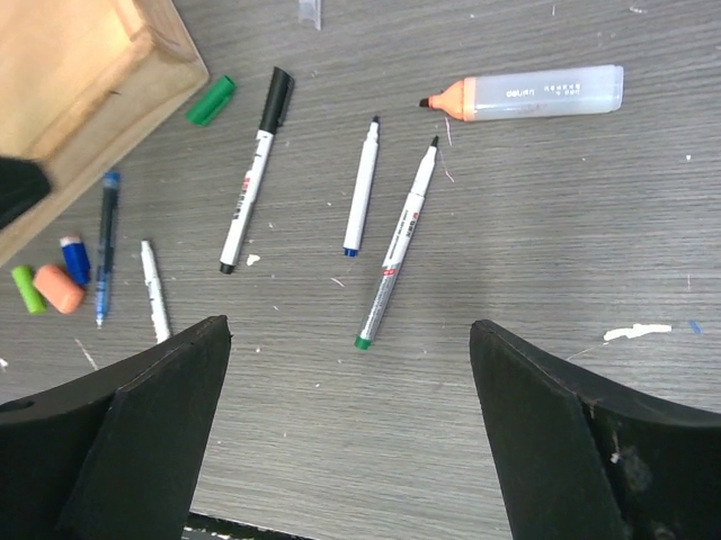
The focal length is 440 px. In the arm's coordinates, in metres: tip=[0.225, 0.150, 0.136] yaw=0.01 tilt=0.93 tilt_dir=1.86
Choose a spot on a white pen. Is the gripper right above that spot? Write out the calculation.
White pen: pixel (366, 168)
Spot straight below the gripper: (423, 305)
Error right in the picture ≈ -0.032 m
Error up in the picture ≈ 0.084 m
Picture right, in the arm's axes = (cos(yaw), sin(yaw)) = (cos(0.01), sin(0.01)) = (1.000, 0.010)
Picture up, in the arm's axes = (-sin(yaw), cos(yaw)) = (-0.010, 1.000)
Move = error right × picture right + error up × picture up = -0.032 × (1.000, 0.010) + 0.084 × (-0.010, 1.000) = (-0.033, 0.084) m
Goal = tip + move = (0.225, 0.150) + (-0.033, 0.084) = (0.192, 0.234) m
Distance to move = √((-0.033)² + 0.084²) = 0.090 m
Lined up (within 0.02 m)? 0.090 ≥ 0.02, so no
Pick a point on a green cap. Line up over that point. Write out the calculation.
Green cap: pixel (216, 98)
Spot straight below the gripper: (423, 305)
Error right in the picture ≈ -0.140 m
Error up in the picture ≈ 0.141 m
Picture right, in the arm's axes = (cos(yaw), sin(yaw)) = (cos(0.01), sin(0.01)) = (1.000, 0.010)
Picture up, in the arm's axes = (-sin(yaw), cos(yaw)) = (-0.010, 1.000)
Move = error right × picture right + error up × picture up = -0.140 × (1.000, 0.010) + 0.141 × (-0.010, 1.000) = (-0.141, 0.140) m
Goal = tip + move = (0.225, 0.150) + (-0.141, 0.140) = (0.084, 0.290) m
Distance to move = √((-0.141)² + 0.140²) = 0.199 m
Lined up to begin with (within 0.02 m)? 0.199 ≥ 0.02, so no
